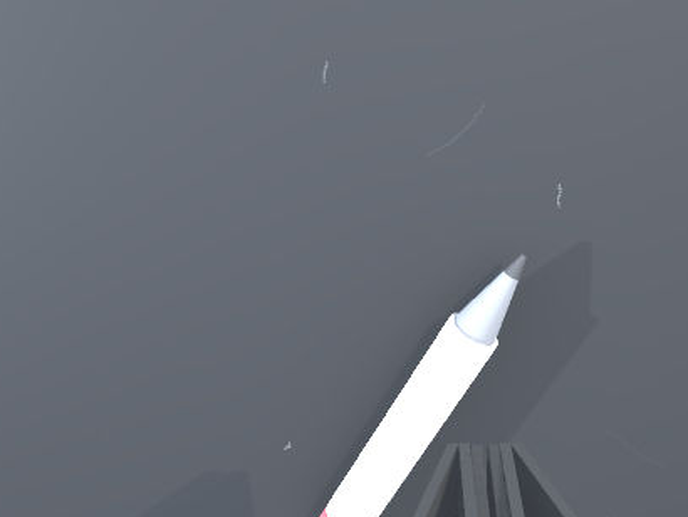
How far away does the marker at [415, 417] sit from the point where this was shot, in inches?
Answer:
8 in.
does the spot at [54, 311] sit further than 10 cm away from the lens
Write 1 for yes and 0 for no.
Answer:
1
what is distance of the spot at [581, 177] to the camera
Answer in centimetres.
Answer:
20 cm.
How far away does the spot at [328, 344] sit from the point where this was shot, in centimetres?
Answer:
22 cm.
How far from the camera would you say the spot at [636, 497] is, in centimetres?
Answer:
24 cm.
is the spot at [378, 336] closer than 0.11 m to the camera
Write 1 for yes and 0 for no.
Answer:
0
